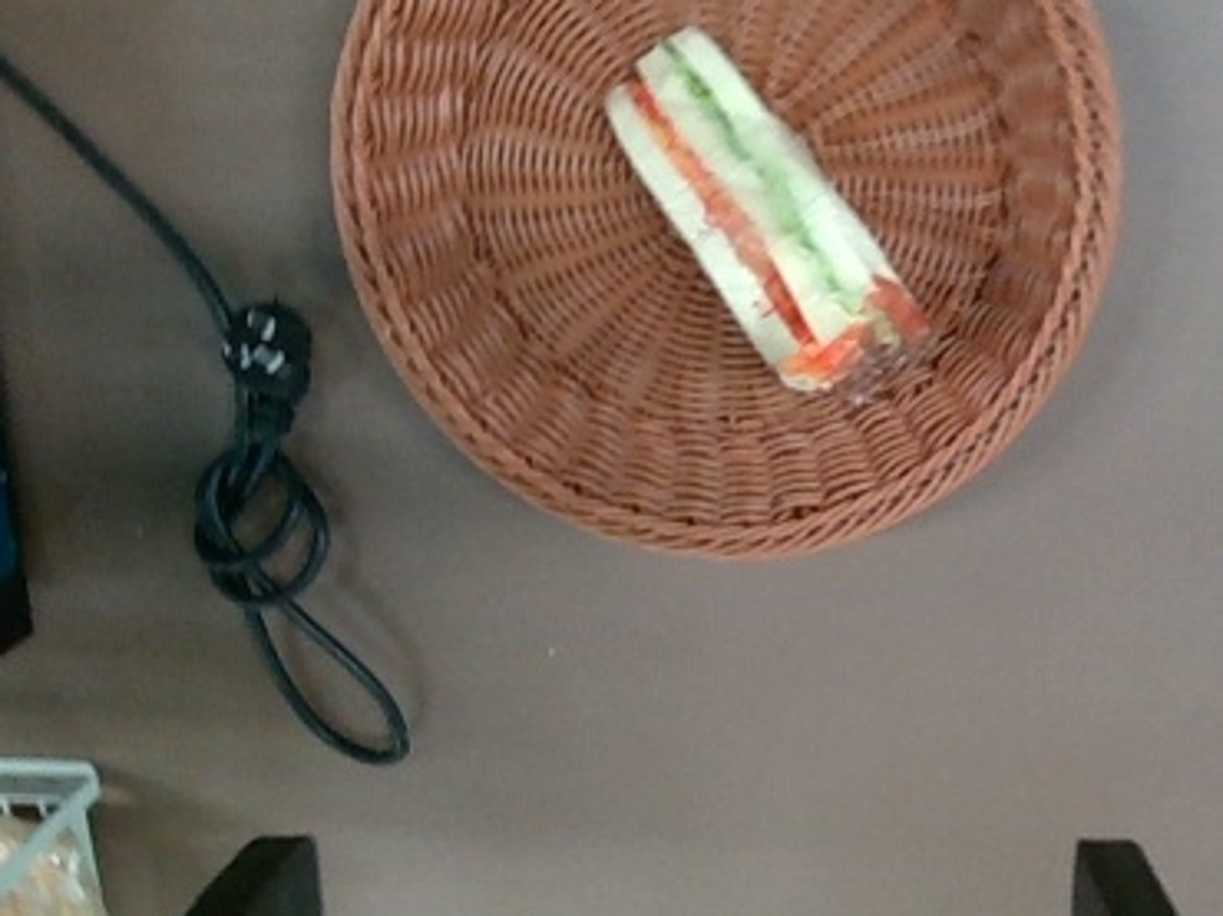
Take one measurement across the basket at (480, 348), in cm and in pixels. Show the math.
True size ~ 28.9 cm
Edge pixels: (332, 157), (1118, 157)
Size in the image = 1118 - 332 = 786 px
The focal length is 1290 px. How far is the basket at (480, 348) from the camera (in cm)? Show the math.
Distance = focal length * true size / size in the image = 1290 * 28.9 / 786 = 47.4 cm
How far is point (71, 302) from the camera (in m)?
0.553
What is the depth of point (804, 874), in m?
0.628
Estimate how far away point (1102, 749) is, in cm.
59.7
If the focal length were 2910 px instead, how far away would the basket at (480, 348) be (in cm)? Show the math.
Distance = focal length * true size / size in the image = 2910 * 28.9 / 786 = 107.0 cm
